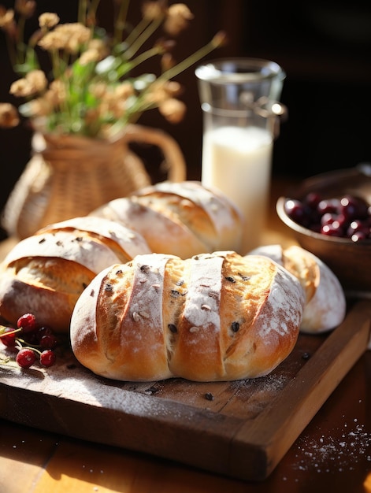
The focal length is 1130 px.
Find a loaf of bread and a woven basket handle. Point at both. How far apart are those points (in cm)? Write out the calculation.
Loaf of bread: pixel (188, 317), depth ≈ 93.0 cm
Woven basket handle: pixel (164, 146), depth ≈ 125.3 cm
Gap in the image plane ≈ 17.3 cm
Depth gap = 125.3 − 93.0 = 32.3 cm
Distance = √(gap in the image plane² + depth gap²) = √(17.3² + 32.3²) = 36.6 cm
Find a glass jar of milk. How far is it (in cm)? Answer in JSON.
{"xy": [241, 134], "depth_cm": 120.2}
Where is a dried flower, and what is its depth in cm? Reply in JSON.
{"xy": [177, 19], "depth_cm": 113.4}
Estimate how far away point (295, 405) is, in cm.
91.0
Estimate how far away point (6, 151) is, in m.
1.504
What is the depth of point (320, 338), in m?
1.026
